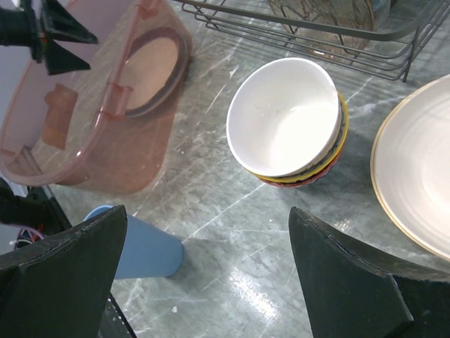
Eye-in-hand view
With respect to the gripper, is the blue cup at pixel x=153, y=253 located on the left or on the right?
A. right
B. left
B

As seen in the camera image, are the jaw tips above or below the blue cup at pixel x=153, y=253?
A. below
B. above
B

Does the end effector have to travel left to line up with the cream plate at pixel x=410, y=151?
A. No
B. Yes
A

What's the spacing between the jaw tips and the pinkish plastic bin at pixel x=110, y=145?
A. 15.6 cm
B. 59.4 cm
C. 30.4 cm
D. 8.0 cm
C

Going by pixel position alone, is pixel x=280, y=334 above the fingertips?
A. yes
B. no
B

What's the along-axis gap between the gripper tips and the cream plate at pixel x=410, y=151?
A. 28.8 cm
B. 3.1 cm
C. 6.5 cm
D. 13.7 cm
D

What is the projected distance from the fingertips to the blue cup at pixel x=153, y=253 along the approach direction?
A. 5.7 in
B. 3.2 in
B

